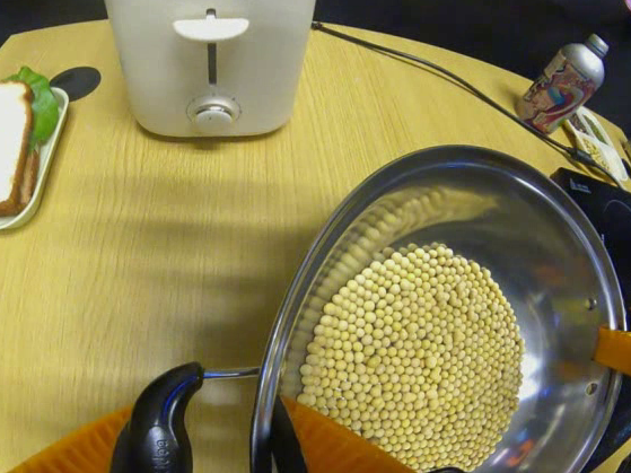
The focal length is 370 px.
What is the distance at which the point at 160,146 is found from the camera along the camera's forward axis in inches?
9.59

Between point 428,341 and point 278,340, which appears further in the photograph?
point 428,341

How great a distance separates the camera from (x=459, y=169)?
18.5 cm

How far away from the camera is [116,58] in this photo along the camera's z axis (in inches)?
10.68

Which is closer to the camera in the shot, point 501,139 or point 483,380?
point 483,380

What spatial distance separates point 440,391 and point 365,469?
0.455ft

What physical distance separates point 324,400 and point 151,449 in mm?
107

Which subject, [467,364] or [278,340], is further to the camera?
[467,364]

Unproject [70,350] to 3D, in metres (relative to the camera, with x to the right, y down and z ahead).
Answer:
(-0.142, 0.078, 0.168)

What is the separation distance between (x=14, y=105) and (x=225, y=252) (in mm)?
206

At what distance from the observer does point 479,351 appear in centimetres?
22.4

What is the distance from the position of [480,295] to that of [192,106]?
0.243m

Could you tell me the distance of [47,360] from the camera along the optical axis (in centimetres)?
16.0

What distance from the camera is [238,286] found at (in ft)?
0.713

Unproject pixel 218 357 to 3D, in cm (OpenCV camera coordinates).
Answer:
(-5.4, 8.1, 19.5)

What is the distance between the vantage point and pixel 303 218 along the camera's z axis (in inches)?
9.85

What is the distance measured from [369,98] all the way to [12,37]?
0.422 metres

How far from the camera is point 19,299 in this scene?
168mm

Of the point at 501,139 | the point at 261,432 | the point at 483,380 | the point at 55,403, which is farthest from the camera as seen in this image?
the point at 501,139

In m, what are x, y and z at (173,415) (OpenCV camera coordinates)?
(-0.047, 0.073, 0.106)

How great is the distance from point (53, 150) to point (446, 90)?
0.406 m

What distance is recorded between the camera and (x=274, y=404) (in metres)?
0.122

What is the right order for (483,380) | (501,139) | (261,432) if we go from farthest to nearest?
(501,139) → (483,380) → (261,432)
